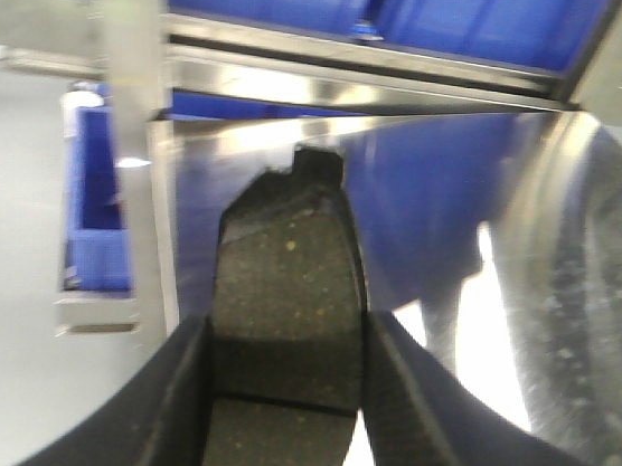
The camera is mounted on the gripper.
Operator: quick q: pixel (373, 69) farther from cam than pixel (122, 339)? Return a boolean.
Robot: False
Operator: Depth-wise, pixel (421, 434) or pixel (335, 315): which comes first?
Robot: Pixel (421, 434)
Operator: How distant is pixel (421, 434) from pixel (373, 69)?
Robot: 27.8 in
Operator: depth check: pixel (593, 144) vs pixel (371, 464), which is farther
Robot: Pixel (593, 144)
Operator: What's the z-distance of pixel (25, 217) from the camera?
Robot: 62.4 in
